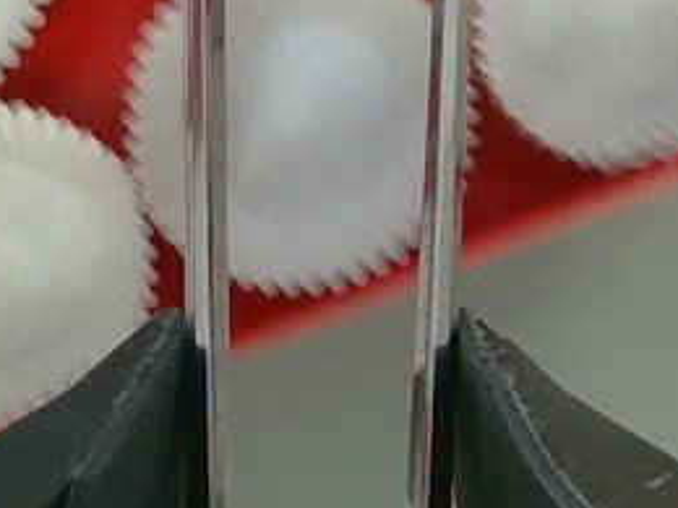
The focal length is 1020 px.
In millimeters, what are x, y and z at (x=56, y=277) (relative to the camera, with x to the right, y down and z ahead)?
(-68, 5, 244)

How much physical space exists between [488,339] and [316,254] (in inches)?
4.15

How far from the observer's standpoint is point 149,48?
8.53 inches

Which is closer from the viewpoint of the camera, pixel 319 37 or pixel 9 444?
pixel 9 444

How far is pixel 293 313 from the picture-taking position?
0.210 metres

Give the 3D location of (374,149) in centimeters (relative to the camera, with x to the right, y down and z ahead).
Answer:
(0.8, -2.4, 23.7)

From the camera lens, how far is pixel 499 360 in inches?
4.76

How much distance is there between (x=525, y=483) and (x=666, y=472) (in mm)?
12

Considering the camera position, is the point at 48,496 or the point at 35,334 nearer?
the point at 48,496

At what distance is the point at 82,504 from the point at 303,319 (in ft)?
0.410

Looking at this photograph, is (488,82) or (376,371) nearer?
(488,82)

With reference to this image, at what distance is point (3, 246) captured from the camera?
244mm

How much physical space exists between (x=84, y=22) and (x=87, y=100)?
19 millimetres

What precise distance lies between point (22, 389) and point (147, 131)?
7.0 centimetres

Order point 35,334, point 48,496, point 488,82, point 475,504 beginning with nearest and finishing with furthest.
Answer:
1. point 48,496
2. point 475,504
3. point 488,82
4. point 35,334

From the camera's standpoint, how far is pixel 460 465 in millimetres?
136

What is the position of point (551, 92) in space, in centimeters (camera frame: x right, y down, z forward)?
(4.8, -3.7, 23.0)

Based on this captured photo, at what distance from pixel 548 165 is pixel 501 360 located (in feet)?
0.416

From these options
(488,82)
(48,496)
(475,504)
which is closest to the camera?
(48,496)

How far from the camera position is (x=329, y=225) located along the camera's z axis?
23.6cm

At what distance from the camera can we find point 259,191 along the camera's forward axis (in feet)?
0.796

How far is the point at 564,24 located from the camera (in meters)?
0.236

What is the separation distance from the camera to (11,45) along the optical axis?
0.221 metres
